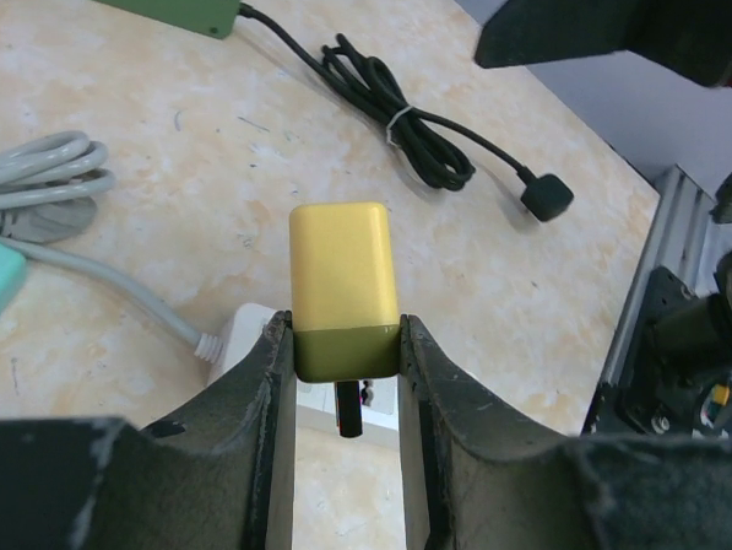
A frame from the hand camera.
How far is the yellow plug @ (343, 282) from where the picture was taken (inches)?
5.1
Please estimate the real-world length of the yellow plug @ (343, 282), taking its longest visible dimension. I need it in inches.
1.7
Does the yellow plug @ (343, 282) have a width larger than 1.6 inches? Yes or no?
no
